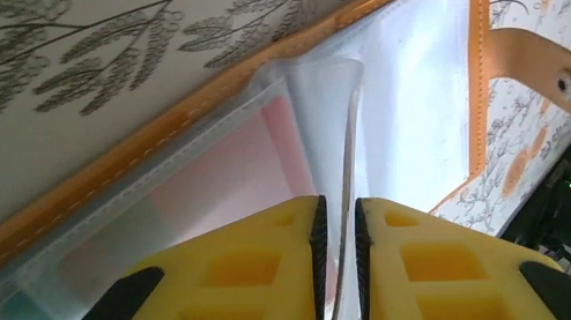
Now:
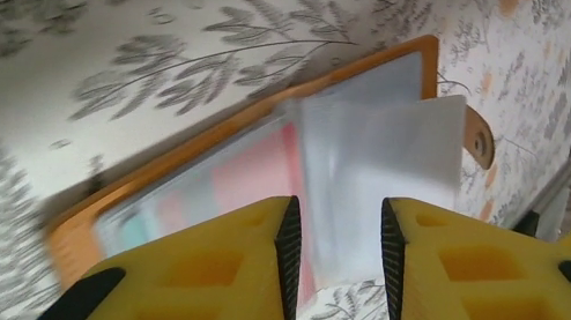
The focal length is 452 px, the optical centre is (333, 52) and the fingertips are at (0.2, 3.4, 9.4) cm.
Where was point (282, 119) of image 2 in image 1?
[265, 94]
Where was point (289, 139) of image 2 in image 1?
[277, 122]
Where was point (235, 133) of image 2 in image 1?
[187, 127]
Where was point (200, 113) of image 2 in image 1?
[124, 106]
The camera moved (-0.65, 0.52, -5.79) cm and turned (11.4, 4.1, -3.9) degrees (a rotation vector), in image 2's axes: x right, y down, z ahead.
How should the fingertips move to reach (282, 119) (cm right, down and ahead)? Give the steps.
In image 1: (265, 94)
Lens distortion: small
With the camera's turn undone = (265, 94) rotated by (-11.4, -4.1, 3.9) degrees = (222, 183)
Parallax in y = 183 − 119 = 64 px
Pixels from centre = 183 − 52 = 131 px
Depth = (focal length × move down − pixels from centre × move ahead) ÷ parallax = (452 × 0.52 − 131 × (-5.79)) ÷ 64 = (235.04 − (-758.49)) ÷ 64 = 993.53 ÷ 64 = 15.5 cm
Right of the camera = (x − centre x) × depth ÷ focal length = (282 − 333) × 15.5 ÷ 452 = -1.7 cm
Down from the camera = (y − centre y) × depth ÷ focal length = (119 − 52) × 15.5 ÷ 452 = 2.3 cm
Offset = (right, down, depth) − fingertips = (-1.7, 2.3, 15.5) − (0.2, 3.4, 9.4) = (-1.9, -1.1, 6.1) cm
Would closing now pinch that exact spot? no
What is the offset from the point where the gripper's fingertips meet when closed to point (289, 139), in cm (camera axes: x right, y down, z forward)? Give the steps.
In image 1: (277, 122)
Lens distortion: small
With the camera's turn undone = (277, 122) rotated by (-11.4, -4.1, 3.9) degrees = (232, 214)
Parallax in y = 214 − 139 = 75 px
Pixels from centre = 214 − 52 = 162 px
Depth = (focal length × move down − pixels from centre × move ahead) ÷ parallax = (452 × 0.52 − 162 × (-5.79)) ÷ 75 = (235.04 − (-937.98)) ÷ 75 = 1173.02 ÷ 75 = 15.6 cm
Right of the camera = (x − centre x) × depth ÷ focal length = (289 − 333) × 15.6 ÷ 452 = -1.5 cm
Down from the camera = (y − centre y) × depth ÷ focal length = (139 − 52) × 15.6 ÷ 452 = 3.0 cm
Offset = (right, down, depth) − fingertips = (-1.5, 3.0, 15.6) − (0.2, 3.4, 9.4) = (-1.7, -0.4, 6.2) cm
Would closing now pinch that exact spot? no
